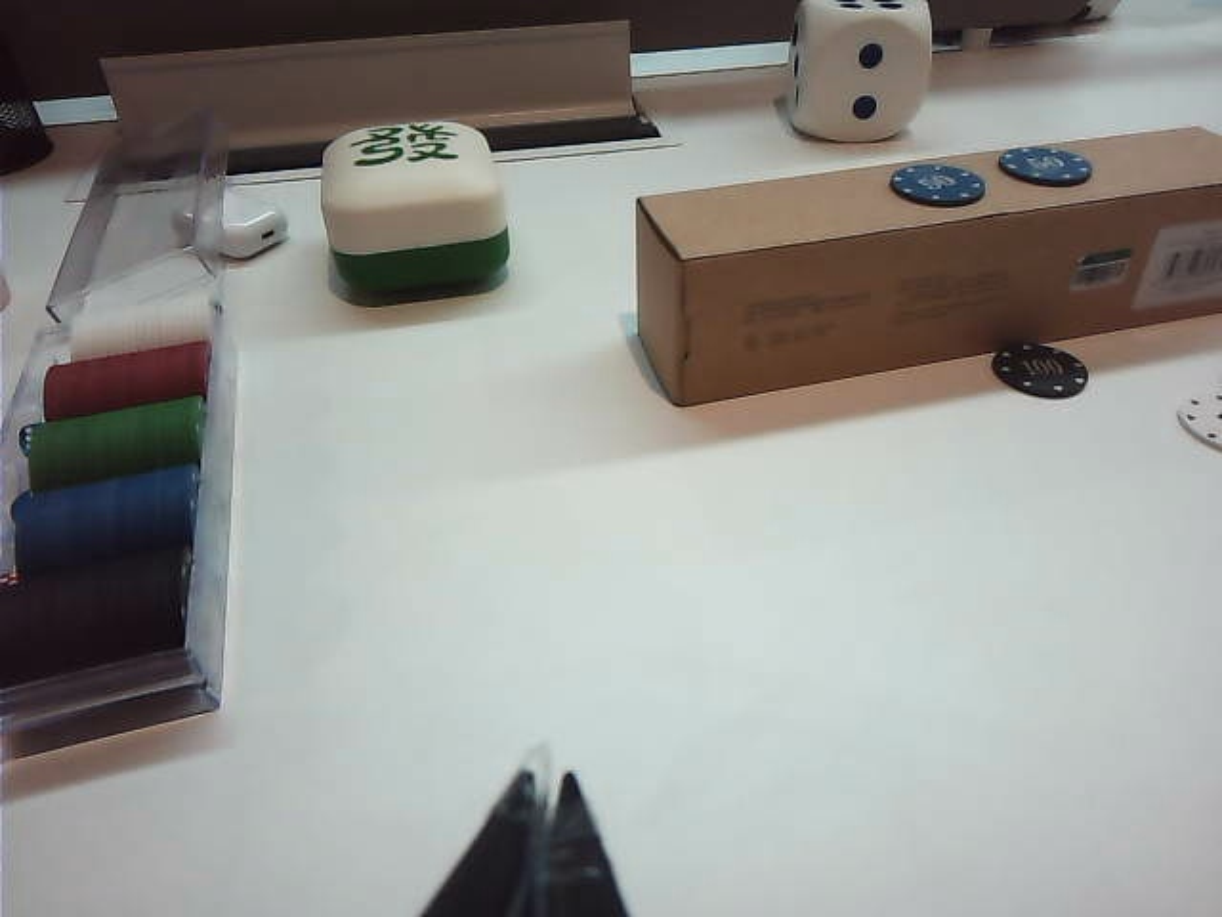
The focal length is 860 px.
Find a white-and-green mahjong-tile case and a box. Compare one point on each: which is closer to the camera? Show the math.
White-and-green mahjong-tile case: at (415, 211), depth: about 40.8 cm
Box: at (917, 287), depth: about 36.1 cm
Comparison: 36.1 < 40.8
Answer: box
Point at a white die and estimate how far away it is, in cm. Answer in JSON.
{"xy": [860, 63], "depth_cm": 56.2}
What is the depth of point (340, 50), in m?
0.614
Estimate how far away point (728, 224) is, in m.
0.348
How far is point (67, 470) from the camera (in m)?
0.286
